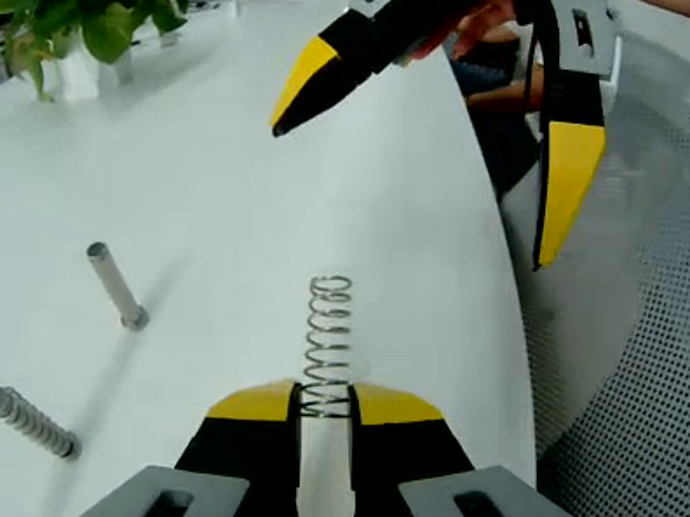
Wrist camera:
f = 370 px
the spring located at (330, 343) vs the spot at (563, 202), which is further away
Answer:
the spring located at (330, 343)
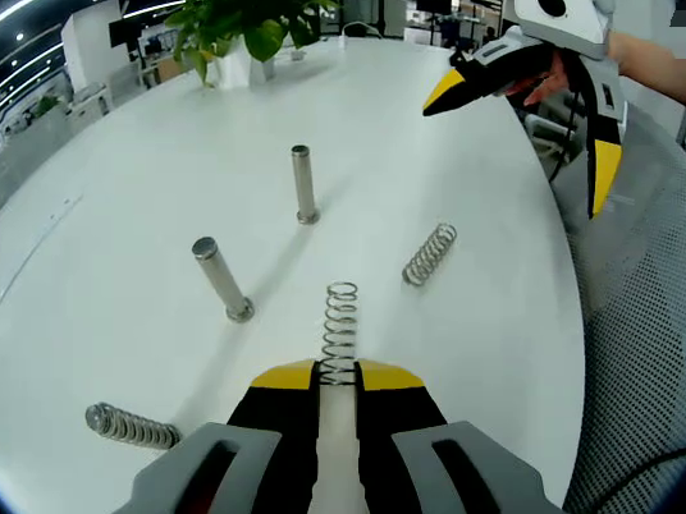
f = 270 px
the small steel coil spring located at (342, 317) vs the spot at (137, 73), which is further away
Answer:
the spot at (137, 73)
